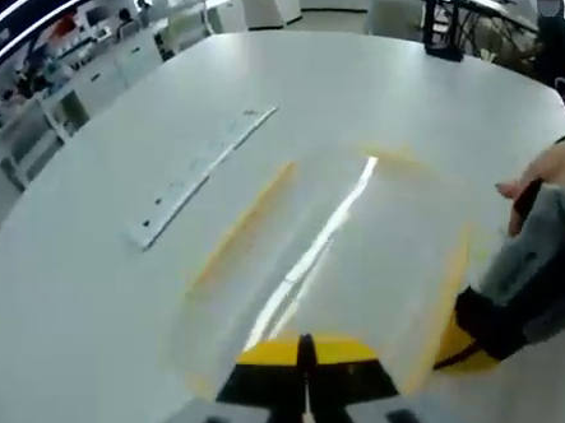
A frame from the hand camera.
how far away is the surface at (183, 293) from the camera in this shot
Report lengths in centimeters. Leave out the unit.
23.8
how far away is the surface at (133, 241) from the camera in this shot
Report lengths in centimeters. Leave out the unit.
29.1
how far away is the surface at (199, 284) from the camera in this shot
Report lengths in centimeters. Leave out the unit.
24.1
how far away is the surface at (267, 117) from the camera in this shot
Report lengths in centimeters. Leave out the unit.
39.1
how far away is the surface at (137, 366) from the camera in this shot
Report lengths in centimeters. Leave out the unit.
19.7
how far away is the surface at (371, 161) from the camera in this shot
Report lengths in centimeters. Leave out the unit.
29.6
